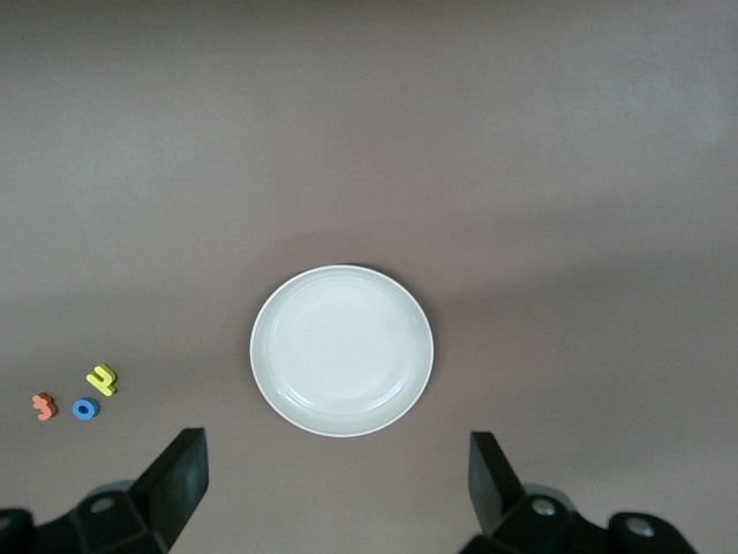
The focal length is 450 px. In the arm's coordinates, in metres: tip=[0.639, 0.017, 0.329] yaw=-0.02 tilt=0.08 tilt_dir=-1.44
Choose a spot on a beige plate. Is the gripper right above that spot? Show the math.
Beige plate: pixel (343, 352)
Spot straight below the gripper: (355, 277)
Error right in the image ≈ -0.015 m
Error up in the image ≈ -0.086 m
Image right, in the arm's axes = (cos(yaw), sin(yaw)) = (cos(-0.02), sin(-0.02)) = (1.000, -0.020)
Image up, in the arm's axes = (-sin(yaw), cos(yaw)) = (0.020, 1.000)
Move = error right × image right + error up × image up = -0.015 × (1.000, -0.020) + (-0.086) × (0.020, 1.000) = (-0.017, -0.086) m
Target = tip + move = (0.639, 0.017) + (-0.017, -0.086) = (0.622, -0.069) m
Length of the move = √((-0.017)² + (-0.086)²) = 0.088 m
Lined up (within 0.02 m)? 0.088 ≥ 0.02, so no
